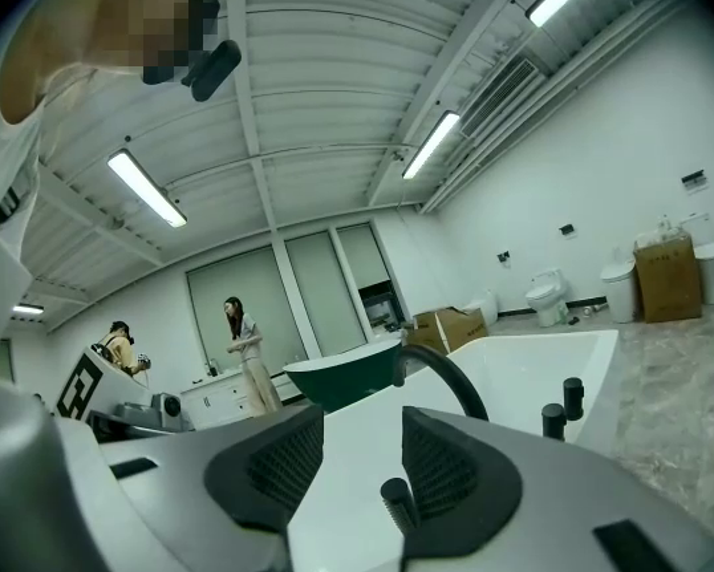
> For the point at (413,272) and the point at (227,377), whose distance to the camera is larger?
point at (413,272)
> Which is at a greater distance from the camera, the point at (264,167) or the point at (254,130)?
point at (264,167)
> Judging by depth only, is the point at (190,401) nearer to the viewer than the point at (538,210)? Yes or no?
yes
